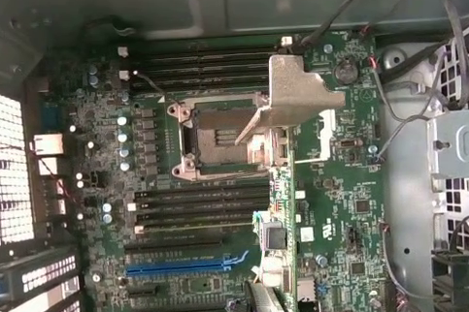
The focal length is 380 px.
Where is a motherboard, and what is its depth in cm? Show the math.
Pixel: (186, 214)
Opposite edges: (72, 208), (381, 190)
Span in the image = sqrt((381 - 72)^2 + (208 - 190)^2) = 310 px
Physical span ≈ 28.4 cm
Distance = focal length * physical span / span in the image = 380 * 28.4 / 310 = 34.8 cm
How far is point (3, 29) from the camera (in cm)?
24.7
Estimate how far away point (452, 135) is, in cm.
27.4
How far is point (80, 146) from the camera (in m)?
0.347
